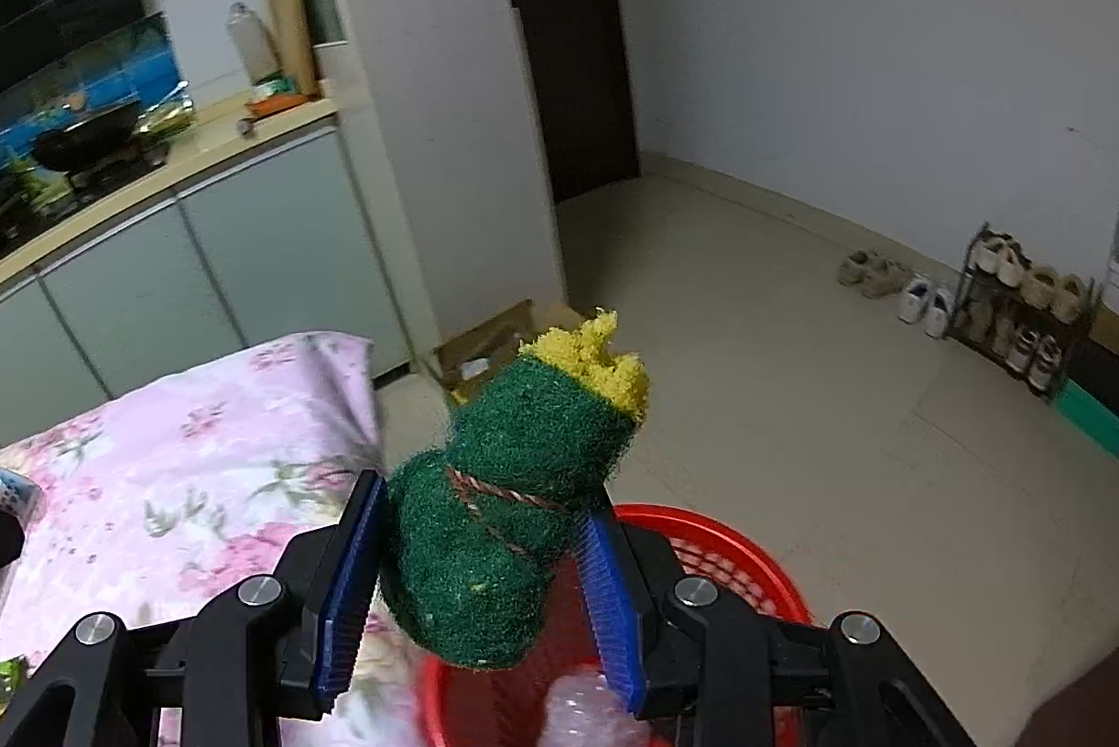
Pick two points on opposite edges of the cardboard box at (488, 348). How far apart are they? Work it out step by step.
True size ~ 31.0 cm
Edges: (442, 380), (556, 304)
Apparent size = sqrt((556 - 442)**2 + (380 - 304)**2) = 137 px
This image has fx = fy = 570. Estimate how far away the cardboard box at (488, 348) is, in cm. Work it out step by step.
Depth = focal length * true size / apparent size = 570 * 31.0 / 137 = 129.0 cm
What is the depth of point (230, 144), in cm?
104.3
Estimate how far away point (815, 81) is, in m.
1.442
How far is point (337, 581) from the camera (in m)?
0.080
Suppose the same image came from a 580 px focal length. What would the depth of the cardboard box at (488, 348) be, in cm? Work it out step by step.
Depth = focal length * true size / apparent size = 580 * 31.0 / 137 = 131.2 cm
